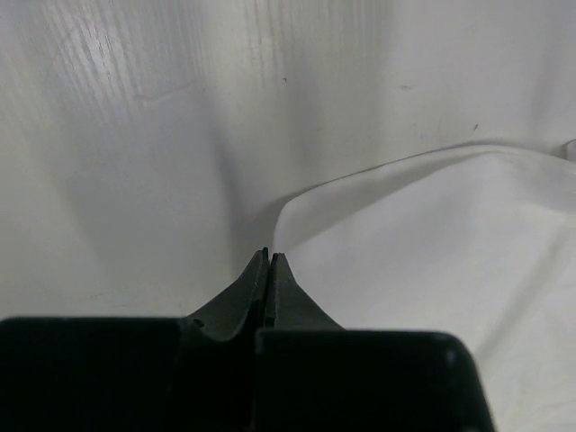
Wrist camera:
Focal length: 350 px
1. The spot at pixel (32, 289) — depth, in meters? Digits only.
0.188
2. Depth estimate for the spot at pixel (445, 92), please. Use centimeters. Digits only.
18.4
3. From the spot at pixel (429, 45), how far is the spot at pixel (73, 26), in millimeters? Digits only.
159
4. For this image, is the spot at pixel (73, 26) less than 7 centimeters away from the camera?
no
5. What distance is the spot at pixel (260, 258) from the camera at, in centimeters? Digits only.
13.4
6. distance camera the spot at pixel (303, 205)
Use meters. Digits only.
0.198
